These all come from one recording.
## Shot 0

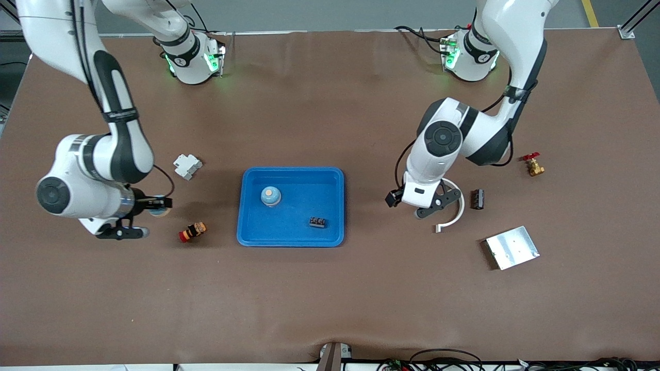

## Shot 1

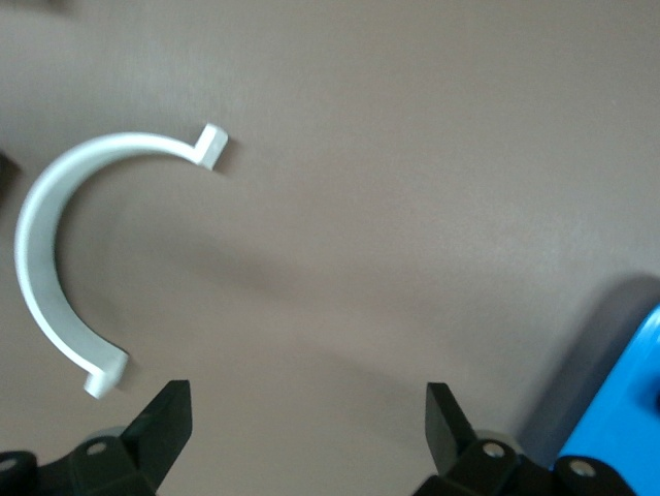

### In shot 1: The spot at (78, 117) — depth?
The camera sees the spot at (78, 117) at a depth of 26.7 centimetres.

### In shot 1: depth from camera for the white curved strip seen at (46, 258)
In camera coordinates, the white curved strip seen at (46, 258) has a depth of 27.3 centimetres.

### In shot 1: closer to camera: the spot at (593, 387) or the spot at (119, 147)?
Comparing the spot at (593, 387) with the spot at (119, 147), the nearer to the camera is the spot at (119, 147).

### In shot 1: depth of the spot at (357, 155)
The range from the camera to the spot at (357, 155) is 26.8 centimetres.

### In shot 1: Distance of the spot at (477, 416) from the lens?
From where the picture was taken, the spot at (477, 416) is about 29.3 centimetres away.

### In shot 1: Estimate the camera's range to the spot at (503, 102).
The spot at (503, 102) lies at roughly 26.2 centimetres from the camera.

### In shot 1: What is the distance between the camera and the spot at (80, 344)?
From where the picture was taken, the spot at (80, 344) is about 27.2 centimetres away.

